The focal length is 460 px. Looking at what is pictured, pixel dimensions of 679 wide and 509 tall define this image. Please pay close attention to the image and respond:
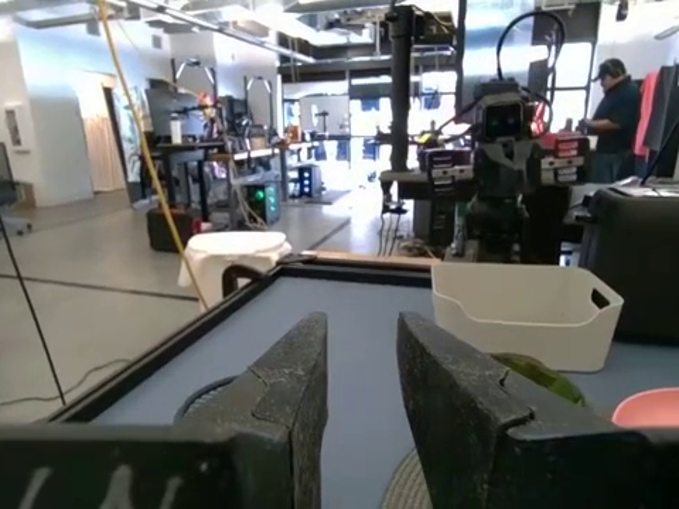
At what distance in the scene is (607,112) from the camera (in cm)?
363.9

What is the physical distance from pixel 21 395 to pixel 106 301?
3.597 ft

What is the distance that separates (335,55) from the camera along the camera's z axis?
5.361 meters

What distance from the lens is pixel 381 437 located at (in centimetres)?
39.9

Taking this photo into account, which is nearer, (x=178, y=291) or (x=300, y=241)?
(x=178, y=291)

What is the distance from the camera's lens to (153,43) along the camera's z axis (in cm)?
518.5

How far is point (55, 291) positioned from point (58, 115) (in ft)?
10.921

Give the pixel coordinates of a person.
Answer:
(611, 98)

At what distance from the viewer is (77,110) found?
556.9cm

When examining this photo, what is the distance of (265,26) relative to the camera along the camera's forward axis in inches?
204.25

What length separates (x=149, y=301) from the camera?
299.0 cm

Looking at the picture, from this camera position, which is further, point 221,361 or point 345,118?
point 345,118

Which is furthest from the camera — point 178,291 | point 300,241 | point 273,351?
point 300,241

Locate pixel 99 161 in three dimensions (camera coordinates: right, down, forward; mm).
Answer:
(-3090, -1192, 5770)

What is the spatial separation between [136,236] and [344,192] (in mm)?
2441

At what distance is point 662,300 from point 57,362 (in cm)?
251.7

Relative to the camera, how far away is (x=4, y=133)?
5.333 meters

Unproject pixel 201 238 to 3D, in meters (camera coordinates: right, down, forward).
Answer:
(-0.651, -0.076, 2.133)
